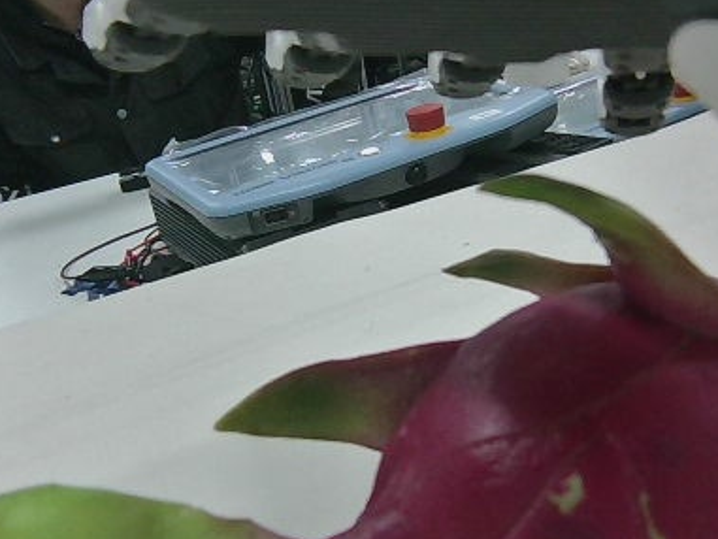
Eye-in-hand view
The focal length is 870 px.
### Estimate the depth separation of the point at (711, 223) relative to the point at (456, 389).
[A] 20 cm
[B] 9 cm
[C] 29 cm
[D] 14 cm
C

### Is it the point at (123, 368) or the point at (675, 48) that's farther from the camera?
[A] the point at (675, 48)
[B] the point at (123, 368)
B

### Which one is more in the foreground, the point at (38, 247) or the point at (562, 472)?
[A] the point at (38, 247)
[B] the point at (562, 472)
B

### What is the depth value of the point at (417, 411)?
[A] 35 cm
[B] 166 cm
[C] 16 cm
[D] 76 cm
C

